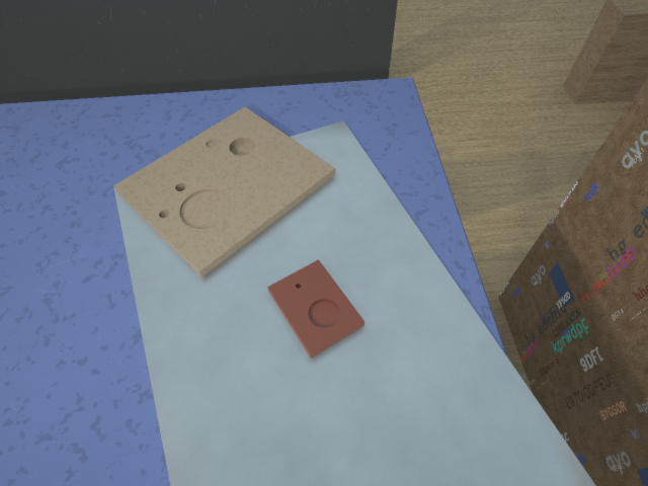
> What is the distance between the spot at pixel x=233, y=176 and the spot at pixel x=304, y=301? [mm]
169
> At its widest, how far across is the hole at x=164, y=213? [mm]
10
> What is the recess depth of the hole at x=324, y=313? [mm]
4
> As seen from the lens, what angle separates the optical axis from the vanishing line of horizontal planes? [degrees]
55
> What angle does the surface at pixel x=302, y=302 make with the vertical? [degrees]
90
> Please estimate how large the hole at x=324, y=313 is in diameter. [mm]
27
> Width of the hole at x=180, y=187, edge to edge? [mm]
12
